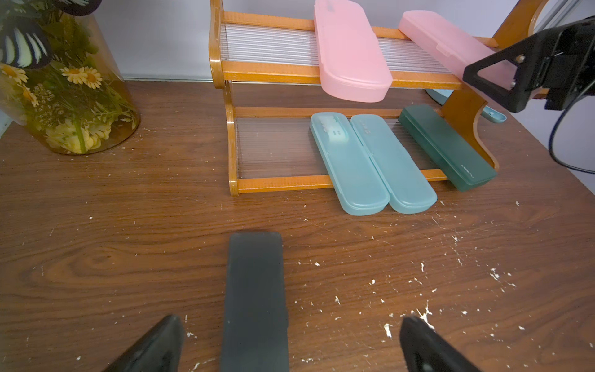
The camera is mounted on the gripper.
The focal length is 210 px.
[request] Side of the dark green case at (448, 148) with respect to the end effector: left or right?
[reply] right
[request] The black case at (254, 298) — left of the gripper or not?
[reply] Yes
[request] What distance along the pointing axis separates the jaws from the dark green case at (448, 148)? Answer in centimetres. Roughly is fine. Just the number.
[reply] 33
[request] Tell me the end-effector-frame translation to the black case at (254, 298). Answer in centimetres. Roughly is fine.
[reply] 5 left, 11 down and 10 forward
